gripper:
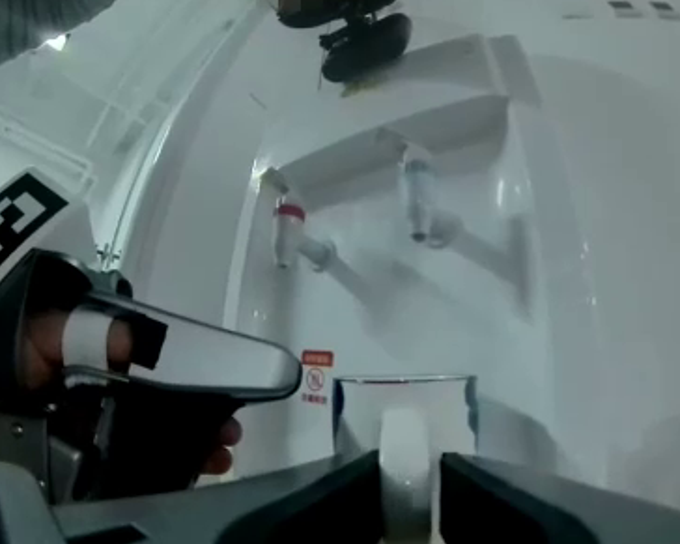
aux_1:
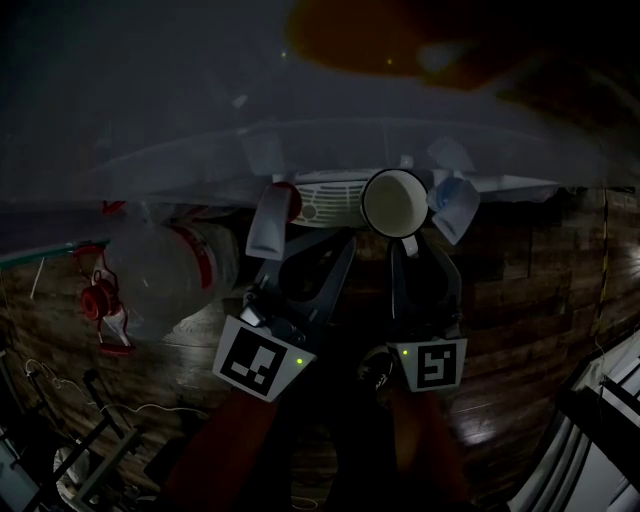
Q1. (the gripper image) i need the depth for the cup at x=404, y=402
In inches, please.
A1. 4 inches

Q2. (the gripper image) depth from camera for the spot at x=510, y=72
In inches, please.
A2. 6 inches

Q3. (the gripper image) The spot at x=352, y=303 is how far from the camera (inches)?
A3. 8 inches

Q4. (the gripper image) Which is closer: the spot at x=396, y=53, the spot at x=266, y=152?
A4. the spot at x=396, y=53

